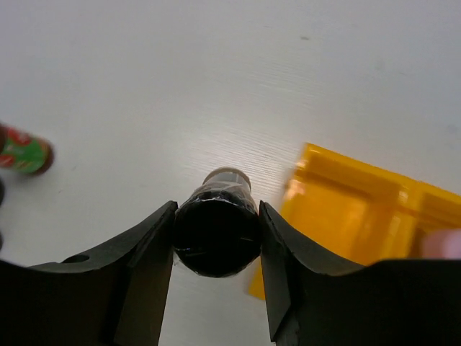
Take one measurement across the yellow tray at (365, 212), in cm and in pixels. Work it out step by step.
Real size: about 15.2 cm
Edge pixels: (287, 187), (424, 234)
Apparent size = sqrt((424 - 287)^2 + (234 - 187)^2) = 145 px
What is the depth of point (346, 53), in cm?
39.4
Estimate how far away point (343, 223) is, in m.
0.358
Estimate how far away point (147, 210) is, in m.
0.375
